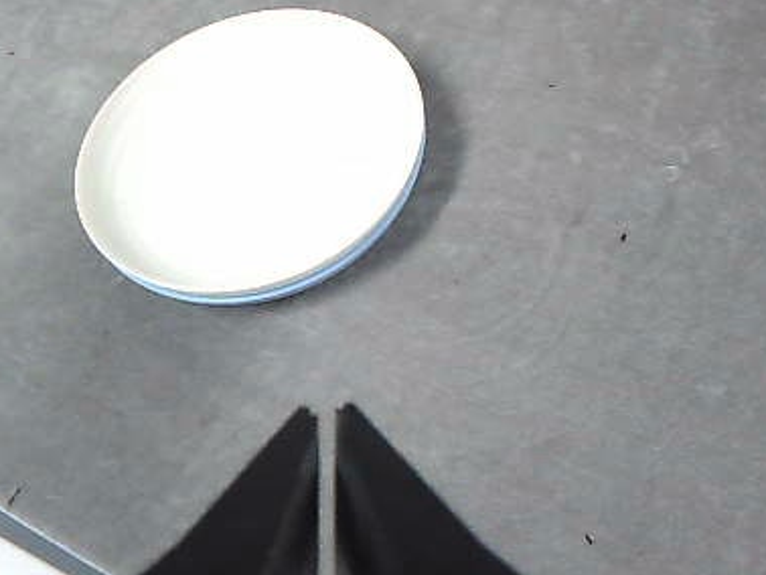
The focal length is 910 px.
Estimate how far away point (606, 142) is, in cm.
48.9
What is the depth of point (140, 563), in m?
0.422
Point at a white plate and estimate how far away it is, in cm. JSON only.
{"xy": [246, 165], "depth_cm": 52.6}
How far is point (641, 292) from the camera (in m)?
0.438
